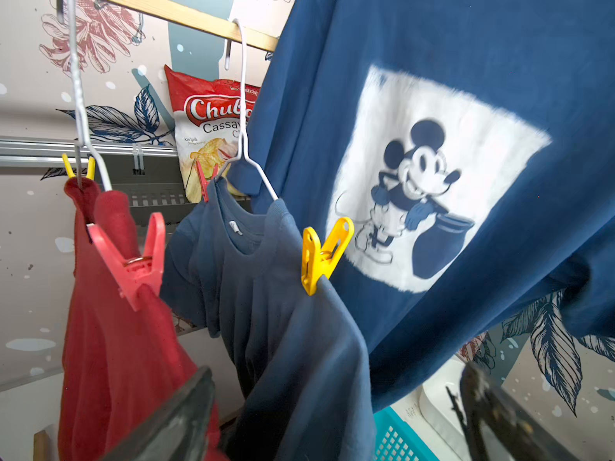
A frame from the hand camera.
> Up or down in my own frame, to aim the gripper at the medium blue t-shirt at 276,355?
down
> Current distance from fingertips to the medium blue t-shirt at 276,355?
13.3 centimeters
